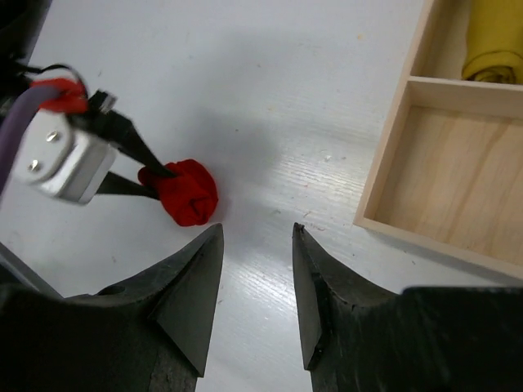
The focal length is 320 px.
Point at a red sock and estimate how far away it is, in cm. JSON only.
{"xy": [189, 193], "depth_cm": 31.0}
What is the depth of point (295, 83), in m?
0.326
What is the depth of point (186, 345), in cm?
8.6
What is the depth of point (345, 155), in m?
0.290
